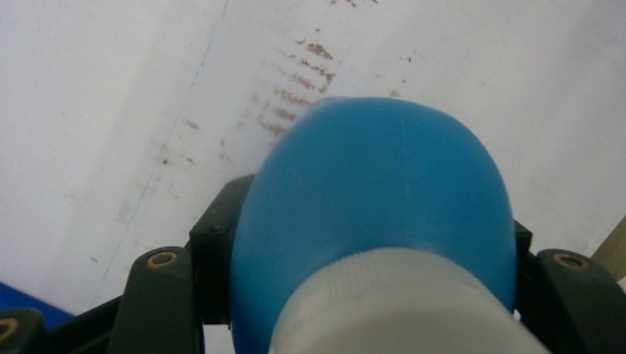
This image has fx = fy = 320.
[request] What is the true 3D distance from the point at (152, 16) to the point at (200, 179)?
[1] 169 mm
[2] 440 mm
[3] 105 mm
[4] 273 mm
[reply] [3]
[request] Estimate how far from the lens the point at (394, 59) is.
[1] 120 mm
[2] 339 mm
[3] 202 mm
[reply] [3]
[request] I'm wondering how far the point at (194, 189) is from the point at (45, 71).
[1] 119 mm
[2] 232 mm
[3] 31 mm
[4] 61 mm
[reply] [1]
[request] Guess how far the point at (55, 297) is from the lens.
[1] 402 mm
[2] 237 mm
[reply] [2]
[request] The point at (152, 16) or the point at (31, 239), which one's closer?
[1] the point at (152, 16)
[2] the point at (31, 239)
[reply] [1]
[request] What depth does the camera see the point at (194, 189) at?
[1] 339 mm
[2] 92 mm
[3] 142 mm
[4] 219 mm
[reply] [4]
